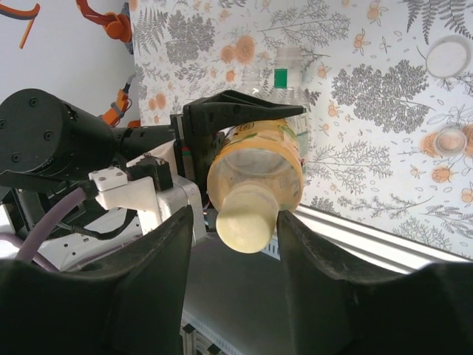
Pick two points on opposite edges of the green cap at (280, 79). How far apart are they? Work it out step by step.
True size ≈ 2.7 cm
Endpoints: (280, 69), (280, 88)
Size in the image = 88 - 69 = 19 px
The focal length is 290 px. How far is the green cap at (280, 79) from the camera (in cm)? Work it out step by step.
Distance from the camera = focal length · true size / size in the image = 290 · 2.7 / 19 = 41.2 cm
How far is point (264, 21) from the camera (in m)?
0.470
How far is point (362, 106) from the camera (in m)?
0.404
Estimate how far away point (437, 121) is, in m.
0.351
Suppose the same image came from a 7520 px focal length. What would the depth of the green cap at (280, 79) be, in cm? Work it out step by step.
Distance from the camera = focal length · true size / size in the image = 7520 · 2.7 / 19 = 1068.6 cm
